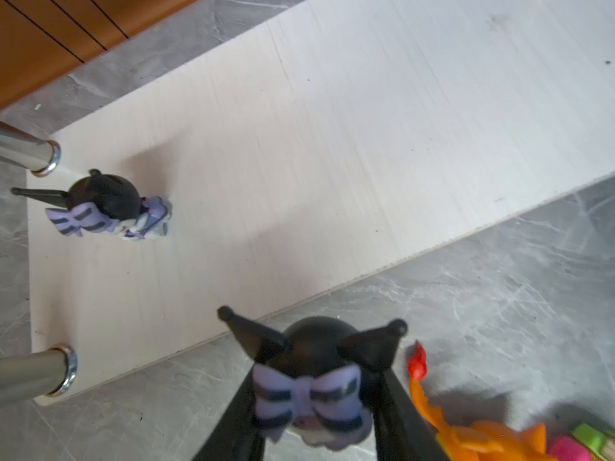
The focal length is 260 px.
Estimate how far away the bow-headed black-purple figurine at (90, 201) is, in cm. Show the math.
Physical span ~ 3.0 cm
Edge pixels: (88, 231), (93, 169)
Span in the image = sqrt((93 - 88)**2 + (231 - 169)**2) = 62 px
Distance = focal length * physical span / span in the image = 260 * 3.0 / 62 = 12.6 cm
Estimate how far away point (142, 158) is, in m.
0.20
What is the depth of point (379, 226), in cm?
15.4
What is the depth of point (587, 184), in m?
0.14
